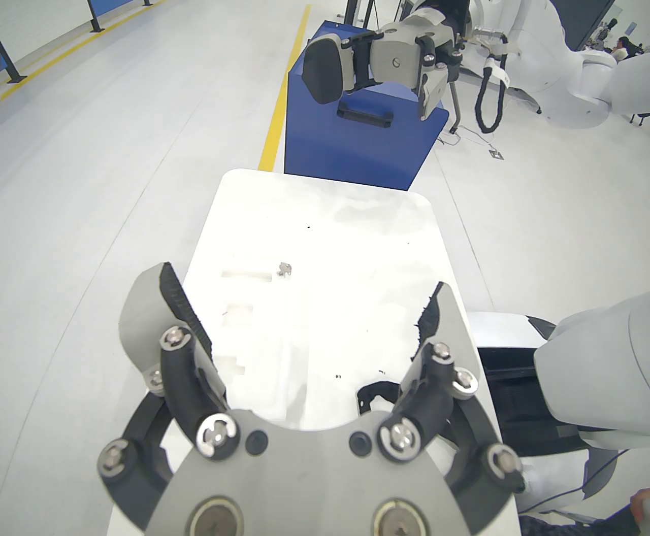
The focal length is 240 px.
is the blue cabinet near (355, 147) further away than 0.3 m from cam
Answer yes or no.
Yes.
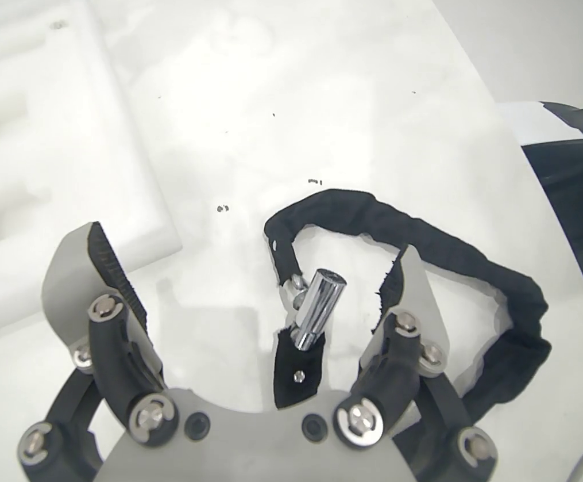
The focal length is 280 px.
is the white tabletop near (310, 69) further away than 0.6 m from cam
Answer yes or no.
No.
